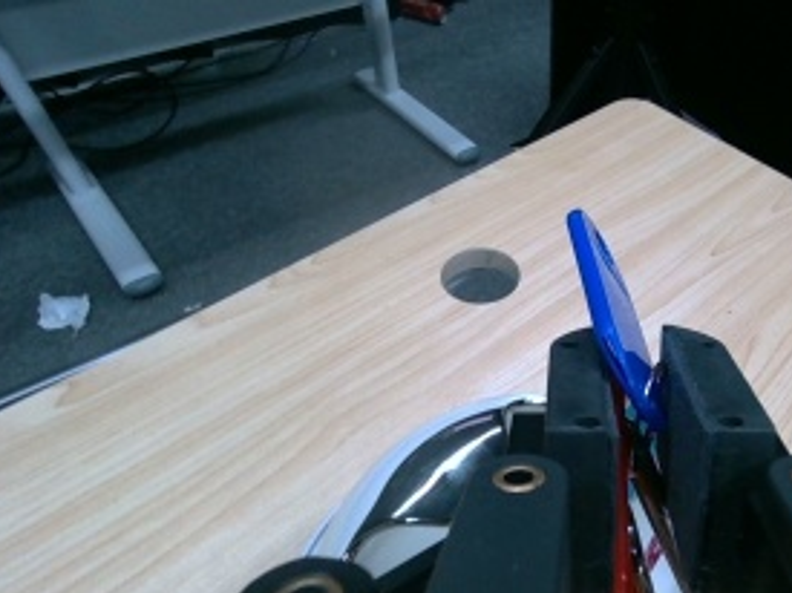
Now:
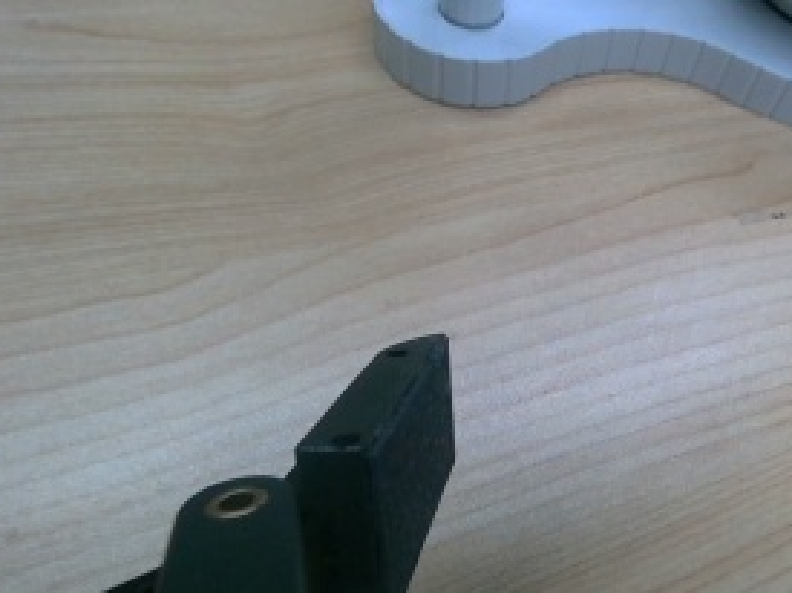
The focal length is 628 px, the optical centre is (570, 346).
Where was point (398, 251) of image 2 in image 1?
out of view
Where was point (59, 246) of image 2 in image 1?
out of view
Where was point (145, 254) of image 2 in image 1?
out of view
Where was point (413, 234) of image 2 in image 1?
out of view
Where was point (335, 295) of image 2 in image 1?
out of view
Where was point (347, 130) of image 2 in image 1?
out of view
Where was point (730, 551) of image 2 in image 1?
out of view
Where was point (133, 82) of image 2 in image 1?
out of view
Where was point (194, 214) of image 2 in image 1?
out of view
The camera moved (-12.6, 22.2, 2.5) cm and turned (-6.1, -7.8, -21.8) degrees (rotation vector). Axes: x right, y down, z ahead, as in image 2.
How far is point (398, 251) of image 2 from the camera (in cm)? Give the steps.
Same point in image 1: out of view, so can't triangulate
Estimated depth ≈ 15.8 cm
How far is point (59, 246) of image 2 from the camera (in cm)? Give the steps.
Same point in image 1: out of view, so can't triangulate
Estimated depth ≈ 14.1 cm
